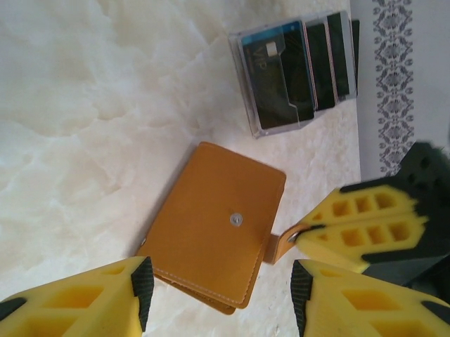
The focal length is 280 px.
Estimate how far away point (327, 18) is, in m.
0.279
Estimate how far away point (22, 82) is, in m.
0.134
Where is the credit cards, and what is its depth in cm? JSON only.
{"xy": [295, 74], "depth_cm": 26.4}
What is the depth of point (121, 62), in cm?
17.6
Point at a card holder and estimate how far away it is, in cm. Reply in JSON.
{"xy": [214, 225], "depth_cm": 19.2}
